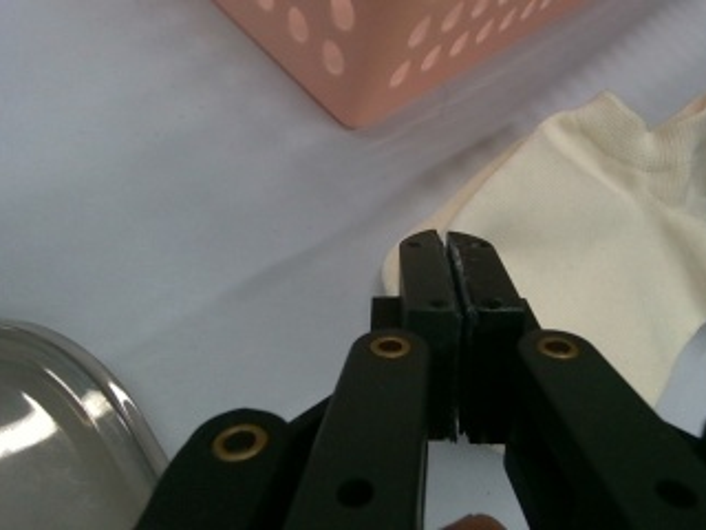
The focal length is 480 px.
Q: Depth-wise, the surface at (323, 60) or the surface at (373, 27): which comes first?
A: The surface at (373, 27).
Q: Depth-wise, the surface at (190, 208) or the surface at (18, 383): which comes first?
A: The surface at (18, 383).
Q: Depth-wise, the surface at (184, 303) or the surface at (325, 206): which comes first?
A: The surface at (184, 303).
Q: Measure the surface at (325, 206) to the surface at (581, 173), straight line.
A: 7.7 centimetres.
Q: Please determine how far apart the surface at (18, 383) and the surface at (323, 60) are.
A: 11.0 centimetres.
